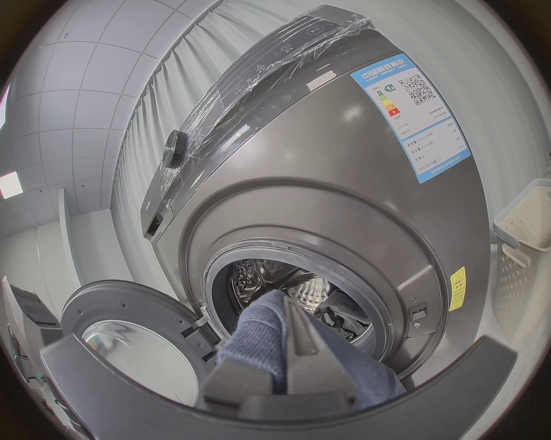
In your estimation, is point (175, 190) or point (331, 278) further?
point (175, 190)

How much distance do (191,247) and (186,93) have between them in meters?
1.270

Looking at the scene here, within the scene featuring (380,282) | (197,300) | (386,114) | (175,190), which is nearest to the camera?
(386,114)

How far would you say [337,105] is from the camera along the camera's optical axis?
0.348ft

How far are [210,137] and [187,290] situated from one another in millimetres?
324

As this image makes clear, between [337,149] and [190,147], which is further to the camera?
[190,147]

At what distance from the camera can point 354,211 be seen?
0.412 feet

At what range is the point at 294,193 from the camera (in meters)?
0.146

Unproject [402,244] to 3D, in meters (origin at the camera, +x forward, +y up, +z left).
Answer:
(0.111, -0.023, -0.117)

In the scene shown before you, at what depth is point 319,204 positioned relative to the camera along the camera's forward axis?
139mm

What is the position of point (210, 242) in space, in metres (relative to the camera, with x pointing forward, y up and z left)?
(0.224, -0.035, 0.103)

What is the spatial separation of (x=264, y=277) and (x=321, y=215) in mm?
498

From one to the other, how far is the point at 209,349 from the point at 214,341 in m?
0.024

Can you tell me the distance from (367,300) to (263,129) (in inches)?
8.24

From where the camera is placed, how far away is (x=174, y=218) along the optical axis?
0.246 meters

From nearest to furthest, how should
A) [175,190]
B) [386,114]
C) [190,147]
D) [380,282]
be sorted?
[386,114] → [380,282] → [190,147] → [175,190]

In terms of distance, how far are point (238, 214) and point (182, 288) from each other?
10.94 inches

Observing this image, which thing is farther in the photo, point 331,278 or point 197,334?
point 197,334

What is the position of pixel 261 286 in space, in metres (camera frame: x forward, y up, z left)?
(0.568, -0.266, 0.056)

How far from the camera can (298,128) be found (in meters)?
0.126

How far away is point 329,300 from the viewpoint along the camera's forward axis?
0.317m

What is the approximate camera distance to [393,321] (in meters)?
0.122

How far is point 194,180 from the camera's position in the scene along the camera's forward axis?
195 millimetres
